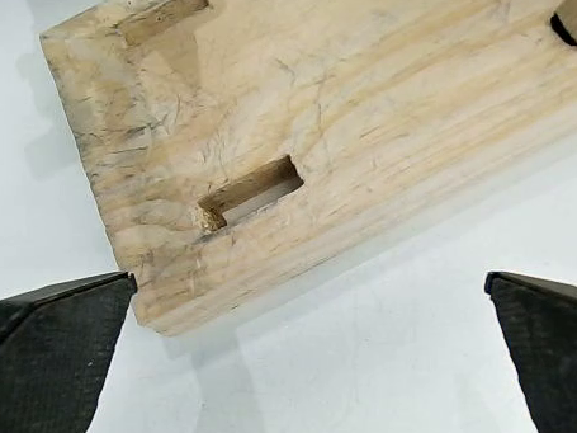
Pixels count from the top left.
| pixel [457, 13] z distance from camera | 0.141 meters. |
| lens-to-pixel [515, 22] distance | 0.135 meters. |
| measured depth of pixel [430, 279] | 0.137 meters. |
